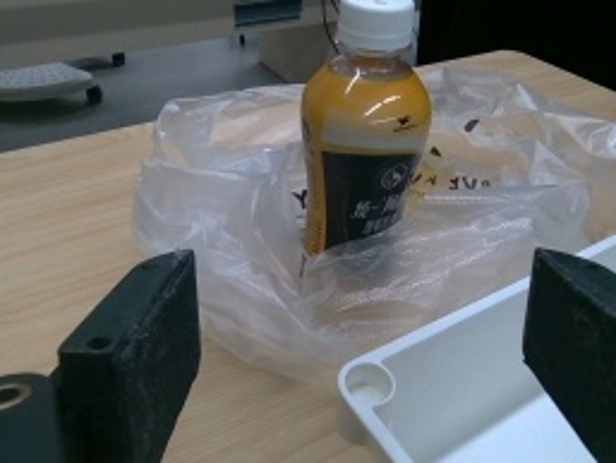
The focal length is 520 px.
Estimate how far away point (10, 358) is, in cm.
26.6
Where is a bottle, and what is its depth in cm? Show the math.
Location: (367, 106)
Endpoints: (303, 122), (430, 122)
Size in pixels = 430 - 303 = 127 px
True size ~ 5.4 cm
Depth = focal length * true size / size in pixels = 520 * 5.4 / 127 = 22.1 cm
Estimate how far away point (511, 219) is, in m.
0.214
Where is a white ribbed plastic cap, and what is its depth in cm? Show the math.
Location: (377, 10)
Endpoints: (339, 19), (413, 19)
Size in pixels = 413 - 339 = 74 px
True size ~ 2.9 cm
Depth = focal length * true size / size in pixels = 520 * 2.9 / 74 = 20.4 cm
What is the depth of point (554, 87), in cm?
57.9
